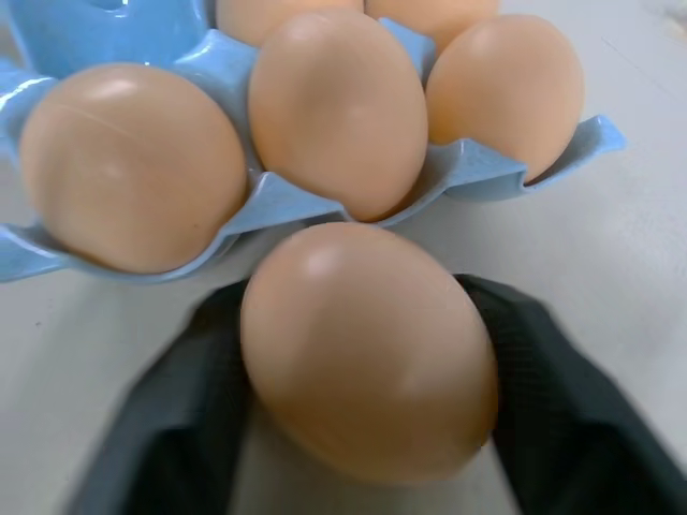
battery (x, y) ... Not in view
camera-to-point at 432,480 distance ... 6.8 cm
depth to the loose egg seen at 365,342 ... 6.4 cm
nearer item, the point at 453,173 vs the point at 443,304 ... The point at 443,304
